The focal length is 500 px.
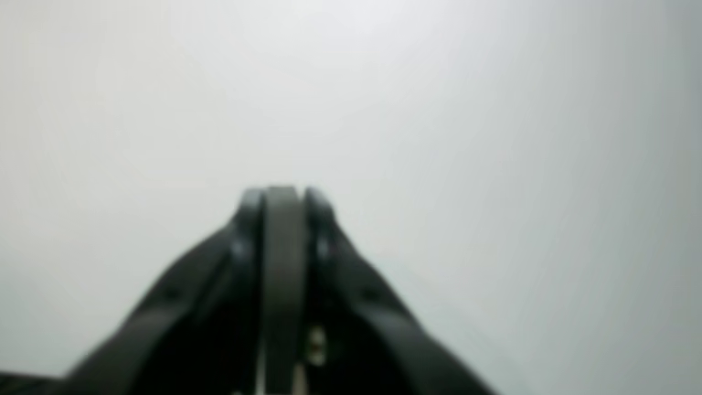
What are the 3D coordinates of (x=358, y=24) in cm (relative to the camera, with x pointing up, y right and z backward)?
(4.1, 0.1, -12.6)

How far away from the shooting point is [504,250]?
0.115 meters

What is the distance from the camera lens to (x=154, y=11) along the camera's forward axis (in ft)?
0.458

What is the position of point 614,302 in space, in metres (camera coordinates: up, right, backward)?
(-0.022, 0.054, -0.110)

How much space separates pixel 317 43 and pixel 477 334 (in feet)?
0.260

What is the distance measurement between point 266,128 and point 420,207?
0.145ft

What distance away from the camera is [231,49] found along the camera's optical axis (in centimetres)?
13.3

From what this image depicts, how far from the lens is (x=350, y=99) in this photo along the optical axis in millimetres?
125

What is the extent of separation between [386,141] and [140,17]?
8.0cm

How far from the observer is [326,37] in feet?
0.418

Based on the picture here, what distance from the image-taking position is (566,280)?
112mm

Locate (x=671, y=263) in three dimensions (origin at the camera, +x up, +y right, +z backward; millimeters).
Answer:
(-14, 63, -109)

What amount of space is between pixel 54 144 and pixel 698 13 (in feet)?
0.537

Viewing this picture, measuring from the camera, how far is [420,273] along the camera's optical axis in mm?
118

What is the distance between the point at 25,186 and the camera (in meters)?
0.148

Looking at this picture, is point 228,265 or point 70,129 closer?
point 228,265

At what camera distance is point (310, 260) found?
0.325 feet

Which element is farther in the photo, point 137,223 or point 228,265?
point 137,223

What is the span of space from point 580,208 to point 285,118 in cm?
7.0

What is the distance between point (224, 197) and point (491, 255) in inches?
2.67
